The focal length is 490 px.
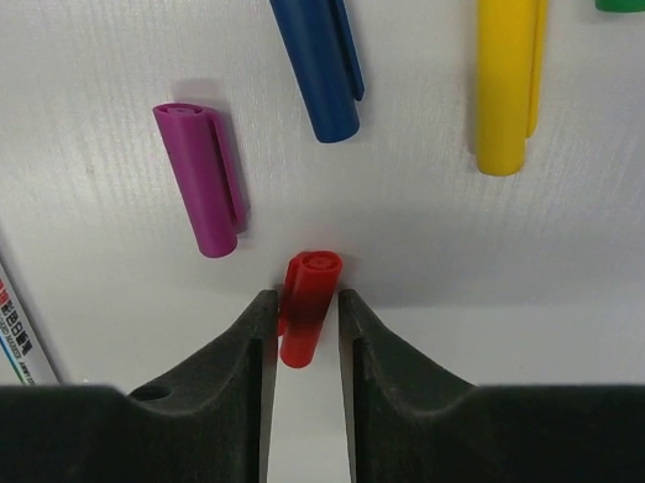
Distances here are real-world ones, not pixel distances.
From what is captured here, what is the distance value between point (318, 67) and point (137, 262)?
8.1 centimetres

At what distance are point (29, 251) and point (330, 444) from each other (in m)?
0.129

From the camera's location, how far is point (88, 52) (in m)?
0.112

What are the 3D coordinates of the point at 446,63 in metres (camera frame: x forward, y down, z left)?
(0.109, -0.040, -0.028)

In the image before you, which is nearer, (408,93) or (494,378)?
(408,93)

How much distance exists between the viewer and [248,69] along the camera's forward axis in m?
0.113

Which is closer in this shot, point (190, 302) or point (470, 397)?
point (470, 397)

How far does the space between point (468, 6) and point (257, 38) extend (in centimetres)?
4.6

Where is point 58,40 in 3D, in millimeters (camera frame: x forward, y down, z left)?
(111, -47, 61)

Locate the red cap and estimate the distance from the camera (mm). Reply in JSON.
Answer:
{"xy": [309, 298], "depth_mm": 139}

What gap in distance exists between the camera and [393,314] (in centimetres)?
15.1

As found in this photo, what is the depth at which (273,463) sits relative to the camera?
20.1cm

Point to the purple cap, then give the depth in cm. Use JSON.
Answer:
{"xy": [200, 179], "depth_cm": 12.0}

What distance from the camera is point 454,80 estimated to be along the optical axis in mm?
111

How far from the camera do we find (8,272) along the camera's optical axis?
150 millimetres

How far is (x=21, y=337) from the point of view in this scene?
0.518 feet

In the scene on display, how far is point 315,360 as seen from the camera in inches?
6.47

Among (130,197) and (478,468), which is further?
(130,197)

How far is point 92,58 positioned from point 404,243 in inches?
3.62
